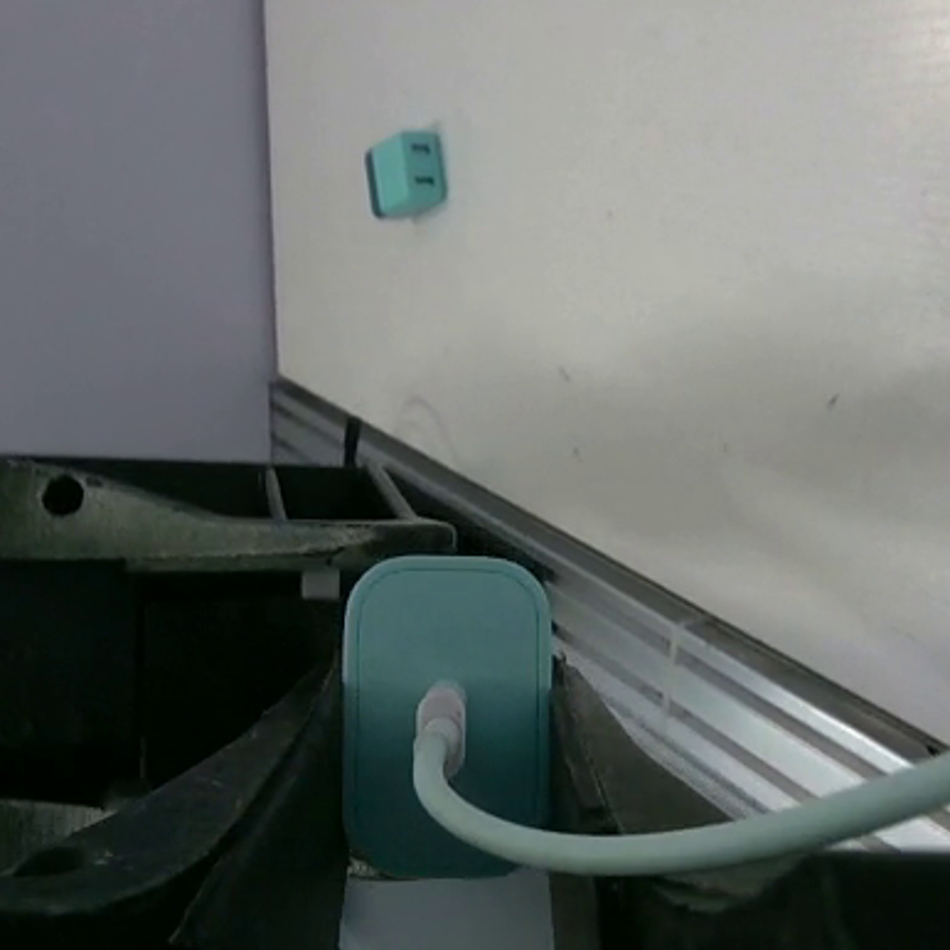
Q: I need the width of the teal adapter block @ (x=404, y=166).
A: The teal adapter block @ (x=404, y=166) has a width of 5 cm.
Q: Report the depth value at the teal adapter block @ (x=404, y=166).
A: Measured from the camera, the teal adapter block @ (x=404, y=166) is 55 cm away.
